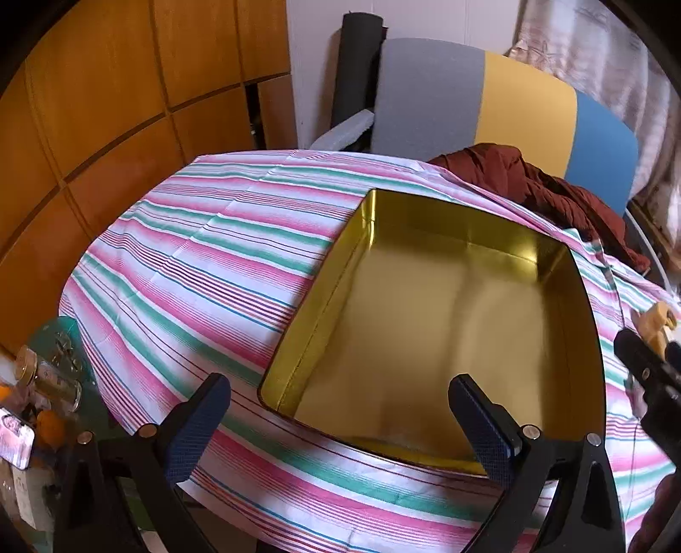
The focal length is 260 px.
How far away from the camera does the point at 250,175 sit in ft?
1.498

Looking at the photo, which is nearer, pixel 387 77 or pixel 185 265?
pixel 185 265

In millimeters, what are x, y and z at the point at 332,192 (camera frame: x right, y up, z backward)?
(-9, 167, -391)

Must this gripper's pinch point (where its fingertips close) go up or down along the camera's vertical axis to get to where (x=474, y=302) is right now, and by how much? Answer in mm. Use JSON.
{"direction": "up", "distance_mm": 30}

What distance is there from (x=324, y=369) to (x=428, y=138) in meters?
0.910

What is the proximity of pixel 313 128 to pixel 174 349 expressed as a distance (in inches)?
53.71

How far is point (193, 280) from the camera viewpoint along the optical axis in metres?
0.289

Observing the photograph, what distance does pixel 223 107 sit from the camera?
2.292 feet

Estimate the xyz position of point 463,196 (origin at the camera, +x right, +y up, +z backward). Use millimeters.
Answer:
(212, 172, -385)

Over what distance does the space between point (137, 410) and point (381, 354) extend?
24.9 cm

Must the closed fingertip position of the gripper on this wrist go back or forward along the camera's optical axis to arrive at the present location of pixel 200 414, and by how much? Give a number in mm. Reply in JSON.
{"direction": "back", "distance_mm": 54}

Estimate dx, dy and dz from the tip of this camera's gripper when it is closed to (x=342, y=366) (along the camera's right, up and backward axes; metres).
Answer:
(0.004, -0.024, -0.090)

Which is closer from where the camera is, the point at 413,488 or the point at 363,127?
the point at 413,488

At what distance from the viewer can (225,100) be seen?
686 mm

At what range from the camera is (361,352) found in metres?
0.228

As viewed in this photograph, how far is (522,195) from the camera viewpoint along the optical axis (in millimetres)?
431

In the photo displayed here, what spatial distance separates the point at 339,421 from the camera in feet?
0.621

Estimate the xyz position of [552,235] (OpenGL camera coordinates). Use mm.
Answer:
(367, 107, -328)

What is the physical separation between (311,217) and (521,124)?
2.820 feet

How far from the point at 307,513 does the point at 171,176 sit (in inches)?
28.60

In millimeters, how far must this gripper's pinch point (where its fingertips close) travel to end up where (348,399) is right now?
85

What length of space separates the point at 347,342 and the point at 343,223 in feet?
0.573

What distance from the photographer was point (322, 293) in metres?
0.237

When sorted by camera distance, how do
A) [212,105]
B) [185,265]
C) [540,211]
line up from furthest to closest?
[212,105] > [540,211] > [185,265]

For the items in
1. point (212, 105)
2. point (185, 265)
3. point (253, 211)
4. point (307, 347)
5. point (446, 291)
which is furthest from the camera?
point (212, 105)

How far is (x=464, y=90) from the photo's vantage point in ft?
1.983

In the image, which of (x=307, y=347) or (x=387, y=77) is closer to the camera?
(x=307, y=347)
